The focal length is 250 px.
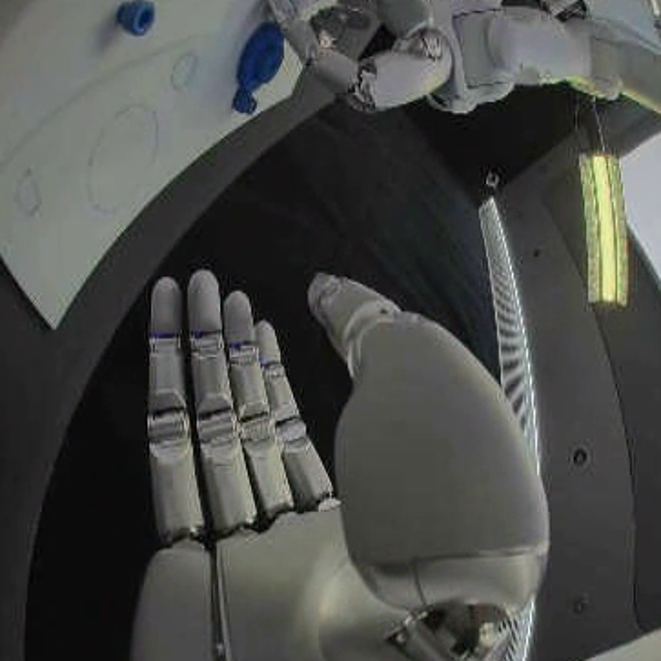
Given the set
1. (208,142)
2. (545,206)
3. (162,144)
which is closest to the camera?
(162,144)

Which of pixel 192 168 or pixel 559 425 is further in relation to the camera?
pixel 559 425

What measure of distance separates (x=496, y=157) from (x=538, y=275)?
128.8 centimetres

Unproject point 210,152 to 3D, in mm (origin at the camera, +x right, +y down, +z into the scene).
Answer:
(-135, -162, 234)

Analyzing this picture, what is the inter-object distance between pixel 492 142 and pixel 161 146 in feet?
10.109

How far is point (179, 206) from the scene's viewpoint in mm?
237

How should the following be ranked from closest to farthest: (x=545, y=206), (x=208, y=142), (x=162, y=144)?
(x=162, y=144) < (x=208, y=142) < (x=545, y=206)

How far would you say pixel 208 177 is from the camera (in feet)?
0.875

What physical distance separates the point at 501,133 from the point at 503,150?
0.166 m

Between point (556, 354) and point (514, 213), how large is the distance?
1.415 meters

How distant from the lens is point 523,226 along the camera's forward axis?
1.930 m

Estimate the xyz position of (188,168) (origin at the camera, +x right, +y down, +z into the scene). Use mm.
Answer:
(-145, -135, 211)

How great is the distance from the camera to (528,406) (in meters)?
1.378

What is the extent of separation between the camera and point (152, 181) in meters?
0.163

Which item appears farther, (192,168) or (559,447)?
(559,447)

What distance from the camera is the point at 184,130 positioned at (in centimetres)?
16.5

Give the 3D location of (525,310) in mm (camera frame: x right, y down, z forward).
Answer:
(1637, -178, 1674)

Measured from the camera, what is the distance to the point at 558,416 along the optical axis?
115.7 centimetres

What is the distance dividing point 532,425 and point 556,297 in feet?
2.784

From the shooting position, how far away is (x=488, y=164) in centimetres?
223.7

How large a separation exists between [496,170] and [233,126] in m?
3.123

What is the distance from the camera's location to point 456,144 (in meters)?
2.216

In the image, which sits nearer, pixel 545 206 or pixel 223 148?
pixel 223 148
